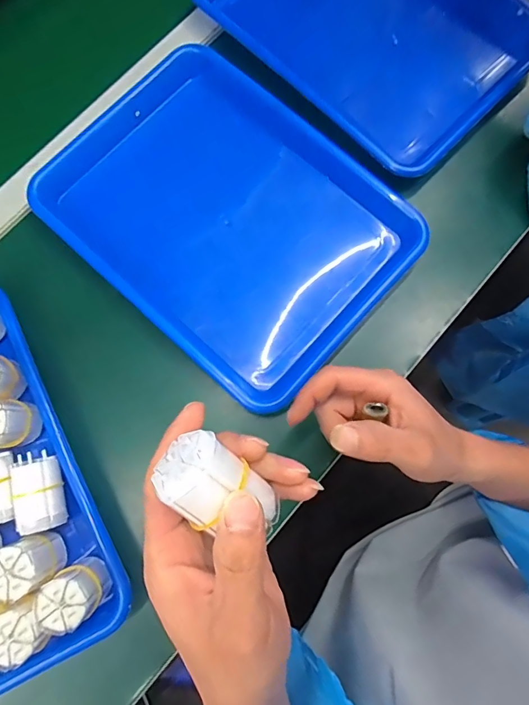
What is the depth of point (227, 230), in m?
0.402
